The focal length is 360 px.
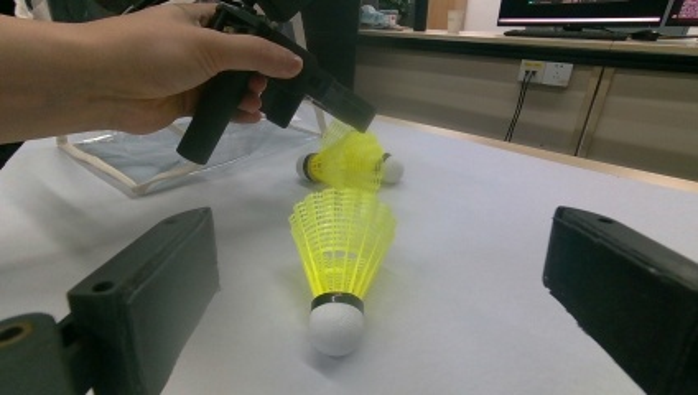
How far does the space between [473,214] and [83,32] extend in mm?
286

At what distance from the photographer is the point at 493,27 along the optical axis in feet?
5.940

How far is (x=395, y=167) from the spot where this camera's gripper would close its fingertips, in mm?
233

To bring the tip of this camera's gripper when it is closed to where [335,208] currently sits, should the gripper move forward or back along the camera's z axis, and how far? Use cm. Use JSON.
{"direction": "forward", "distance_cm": 9.0}

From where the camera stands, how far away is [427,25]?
1919 mm

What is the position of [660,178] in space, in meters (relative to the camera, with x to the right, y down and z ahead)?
(0.367, -0.021, 0.416)

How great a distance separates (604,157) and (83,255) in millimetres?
1648

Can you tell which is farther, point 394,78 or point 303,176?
point 394,78

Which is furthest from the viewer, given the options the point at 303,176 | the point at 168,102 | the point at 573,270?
the point at 303,176

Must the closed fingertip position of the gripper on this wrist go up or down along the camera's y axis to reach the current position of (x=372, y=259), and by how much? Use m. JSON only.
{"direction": "down", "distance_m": 0.027}

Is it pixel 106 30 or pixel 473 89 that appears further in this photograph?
pixel 473 89

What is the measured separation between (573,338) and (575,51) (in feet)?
4.909

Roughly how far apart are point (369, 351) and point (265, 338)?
0.175 ft

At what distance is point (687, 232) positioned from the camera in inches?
10.93

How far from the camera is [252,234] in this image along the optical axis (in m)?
0.268

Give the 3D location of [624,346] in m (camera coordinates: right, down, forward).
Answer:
(0.055, 0.030, 0.070)

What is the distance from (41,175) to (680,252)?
56.0 centimetres

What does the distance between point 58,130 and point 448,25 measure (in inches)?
77.45

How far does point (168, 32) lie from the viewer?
0.652 ft

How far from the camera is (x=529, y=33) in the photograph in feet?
4.940

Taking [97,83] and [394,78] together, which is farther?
[394,78]

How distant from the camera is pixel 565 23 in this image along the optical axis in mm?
1551

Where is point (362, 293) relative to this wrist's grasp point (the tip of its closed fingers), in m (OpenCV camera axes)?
(-0.001, 0.043, 0.070)

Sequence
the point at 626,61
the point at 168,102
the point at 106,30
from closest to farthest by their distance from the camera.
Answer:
the point at 106,30 < the point at 168,102 < the point at 626,61

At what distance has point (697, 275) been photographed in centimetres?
6.0

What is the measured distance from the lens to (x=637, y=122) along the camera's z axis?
1.283m

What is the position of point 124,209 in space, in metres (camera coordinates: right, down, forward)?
(-0.188, 0.011, 0.298)
